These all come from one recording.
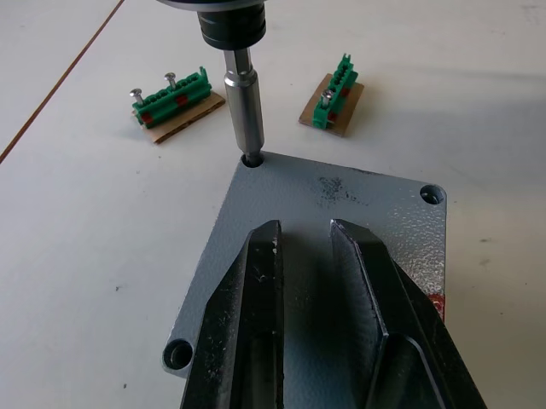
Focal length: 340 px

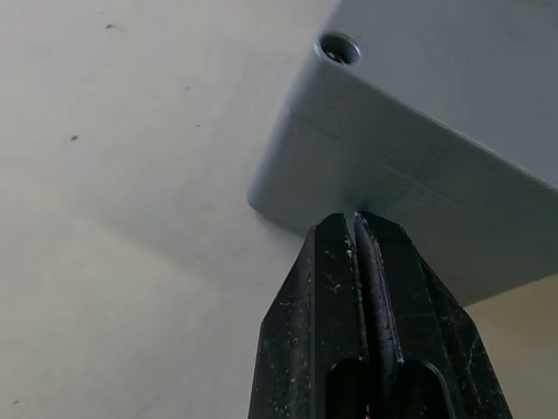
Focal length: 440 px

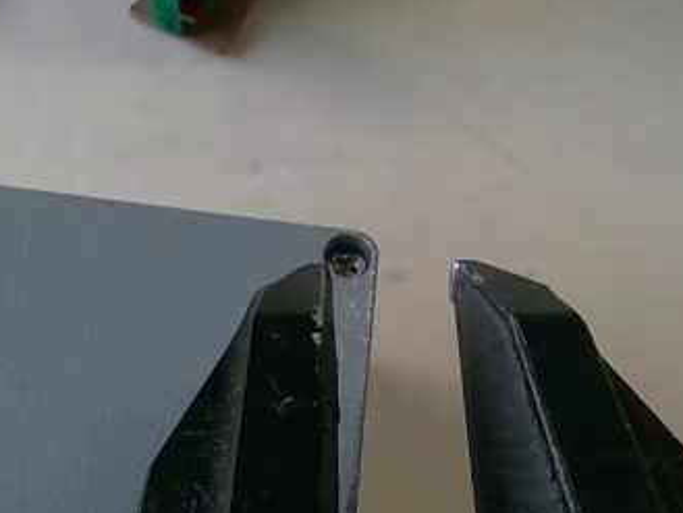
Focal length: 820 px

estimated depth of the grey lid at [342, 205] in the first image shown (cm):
10.7
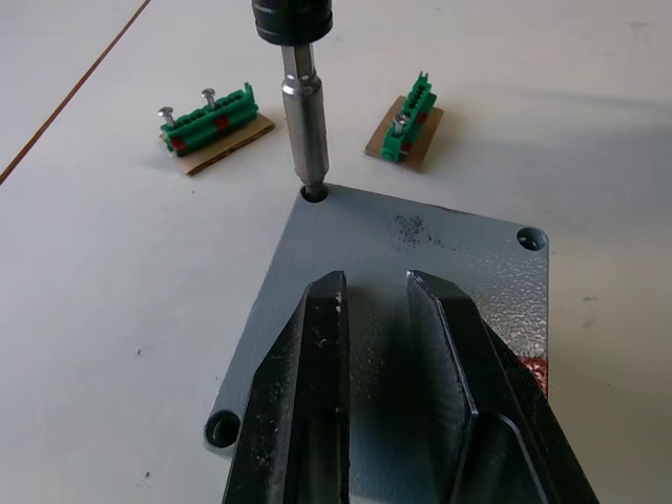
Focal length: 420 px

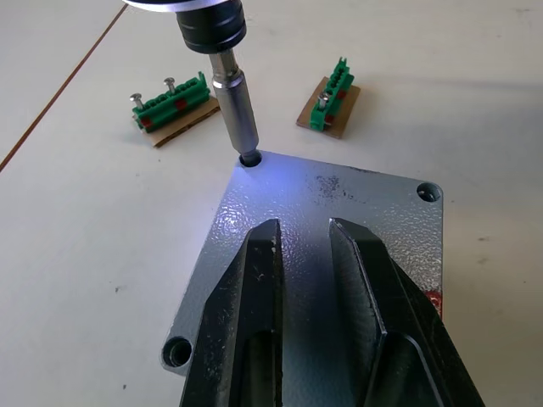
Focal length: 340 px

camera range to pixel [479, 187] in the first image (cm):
17.5
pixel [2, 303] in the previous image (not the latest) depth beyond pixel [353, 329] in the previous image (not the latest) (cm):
6.4
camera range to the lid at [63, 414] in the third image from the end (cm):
11.2
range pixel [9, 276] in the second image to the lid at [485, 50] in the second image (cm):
11.1
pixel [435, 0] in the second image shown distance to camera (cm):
8.8
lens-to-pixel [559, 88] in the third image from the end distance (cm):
21.8
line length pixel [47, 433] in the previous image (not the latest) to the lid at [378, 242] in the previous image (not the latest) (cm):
12.9
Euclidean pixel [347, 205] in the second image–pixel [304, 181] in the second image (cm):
1.1
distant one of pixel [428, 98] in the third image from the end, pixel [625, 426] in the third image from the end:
pixel [428, 98] in the third image from the end
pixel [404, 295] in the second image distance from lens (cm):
6.8
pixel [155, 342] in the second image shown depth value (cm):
9.8
